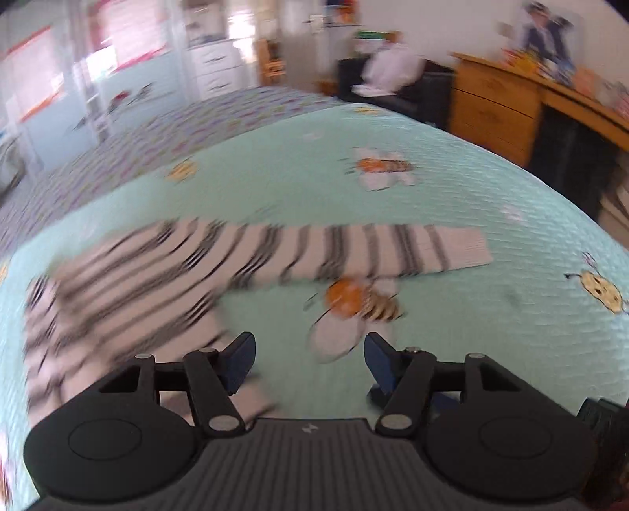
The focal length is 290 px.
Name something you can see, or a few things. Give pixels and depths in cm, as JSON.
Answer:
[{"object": "green quilted bedspread", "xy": [452, 220], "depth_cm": 40.0}, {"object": "striped sweater", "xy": [130, 287], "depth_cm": 32.8}]

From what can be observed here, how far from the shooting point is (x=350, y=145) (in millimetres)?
613

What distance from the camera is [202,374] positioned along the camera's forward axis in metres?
0.084

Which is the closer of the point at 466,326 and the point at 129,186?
the point at 466,326

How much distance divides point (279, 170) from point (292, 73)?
8.945ft

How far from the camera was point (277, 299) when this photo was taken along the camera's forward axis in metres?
0.322

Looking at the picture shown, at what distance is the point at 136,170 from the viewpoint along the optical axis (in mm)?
673

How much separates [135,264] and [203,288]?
131 mm

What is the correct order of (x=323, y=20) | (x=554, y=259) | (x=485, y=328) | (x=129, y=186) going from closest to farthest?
(x=485, y=328) → (x=554, y=259) → (x=129, y=186) → (x=323, y=20)

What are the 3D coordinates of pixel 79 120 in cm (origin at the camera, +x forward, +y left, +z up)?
(139.0, 162.5, 103.5)

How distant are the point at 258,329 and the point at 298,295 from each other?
5.9 centimetres

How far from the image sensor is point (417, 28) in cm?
138.1

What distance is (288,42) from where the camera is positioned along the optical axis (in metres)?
2.340

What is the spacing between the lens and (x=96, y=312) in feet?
0.952

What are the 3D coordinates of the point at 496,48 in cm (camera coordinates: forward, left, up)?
(104.9, -106.4, 123.9)

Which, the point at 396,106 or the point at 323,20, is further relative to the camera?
the point at 323,20

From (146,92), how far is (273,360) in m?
2.196

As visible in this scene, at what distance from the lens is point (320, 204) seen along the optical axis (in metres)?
0.450
